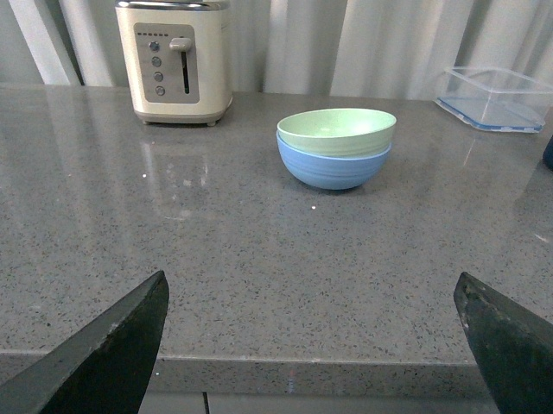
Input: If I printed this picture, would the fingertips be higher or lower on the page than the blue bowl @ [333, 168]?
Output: lower
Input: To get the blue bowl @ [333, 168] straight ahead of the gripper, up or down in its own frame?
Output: down
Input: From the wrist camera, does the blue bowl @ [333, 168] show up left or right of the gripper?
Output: right
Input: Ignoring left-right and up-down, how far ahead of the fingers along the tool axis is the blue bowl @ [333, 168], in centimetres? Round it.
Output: 26 cm
